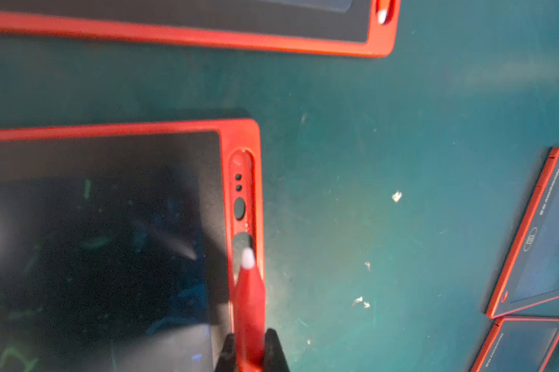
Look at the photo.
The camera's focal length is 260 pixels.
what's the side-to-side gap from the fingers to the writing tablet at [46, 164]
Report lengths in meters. Estimate: 0.054 meters to the left.
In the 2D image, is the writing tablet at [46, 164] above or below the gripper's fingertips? The writing tablet at [46, 164] appears above the gripper's fingertips in the 2D image.
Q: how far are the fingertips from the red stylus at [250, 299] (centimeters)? It measures 2.3 centimeters.
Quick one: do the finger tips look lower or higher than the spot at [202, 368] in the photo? In the photo, the finger tips appear higher than the spot at [202, 368].
